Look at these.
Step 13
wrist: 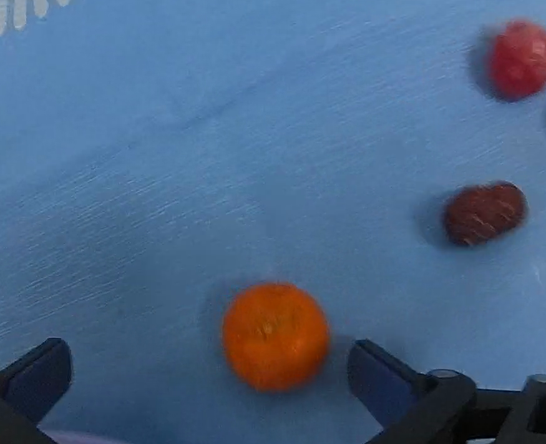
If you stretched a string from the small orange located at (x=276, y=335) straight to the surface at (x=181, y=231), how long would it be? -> 60 mm
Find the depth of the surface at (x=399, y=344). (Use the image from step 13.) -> 158 mm
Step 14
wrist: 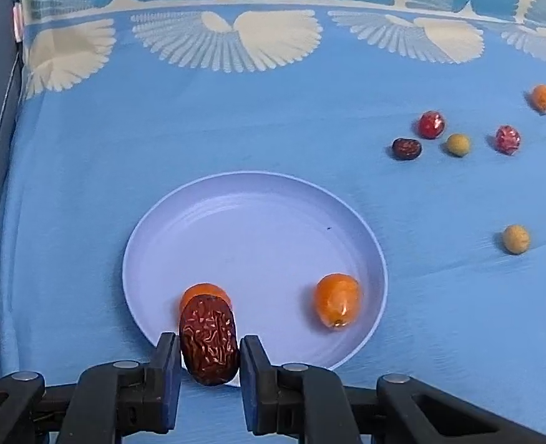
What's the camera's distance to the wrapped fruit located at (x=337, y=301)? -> 322 mm
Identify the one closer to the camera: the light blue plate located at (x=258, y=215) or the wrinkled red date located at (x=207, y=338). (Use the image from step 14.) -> the wrinkled red date
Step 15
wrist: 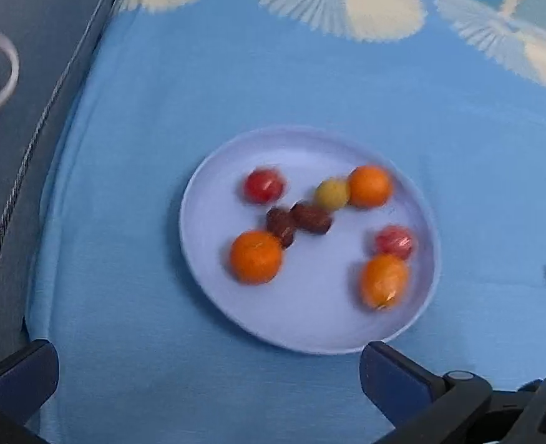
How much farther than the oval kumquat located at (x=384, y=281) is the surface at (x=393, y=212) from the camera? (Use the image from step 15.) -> 65 mm
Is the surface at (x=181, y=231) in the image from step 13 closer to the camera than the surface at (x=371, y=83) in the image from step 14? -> yes
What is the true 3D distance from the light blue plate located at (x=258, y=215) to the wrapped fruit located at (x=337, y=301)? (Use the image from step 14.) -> 114 mm
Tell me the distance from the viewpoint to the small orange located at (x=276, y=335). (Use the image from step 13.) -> 145 mm
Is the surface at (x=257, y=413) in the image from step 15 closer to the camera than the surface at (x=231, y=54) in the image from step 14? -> yes
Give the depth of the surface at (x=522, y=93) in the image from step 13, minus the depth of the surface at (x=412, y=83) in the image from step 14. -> -412 mm
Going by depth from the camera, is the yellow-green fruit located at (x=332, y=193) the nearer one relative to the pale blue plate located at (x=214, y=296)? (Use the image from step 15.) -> no
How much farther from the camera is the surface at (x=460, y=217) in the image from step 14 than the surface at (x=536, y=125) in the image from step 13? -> 263 mm
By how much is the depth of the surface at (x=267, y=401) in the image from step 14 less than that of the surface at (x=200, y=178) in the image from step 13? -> 85 mm
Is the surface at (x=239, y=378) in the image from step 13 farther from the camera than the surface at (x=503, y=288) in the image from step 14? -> no
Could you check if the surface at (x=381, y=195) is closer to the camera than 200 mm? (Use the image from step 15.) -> no
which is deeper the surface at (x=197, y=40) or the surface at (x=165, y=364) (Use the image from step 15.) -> the surface at (x=197, y=40)
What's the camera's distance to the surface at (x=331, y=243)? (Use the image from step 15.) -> 358 mm
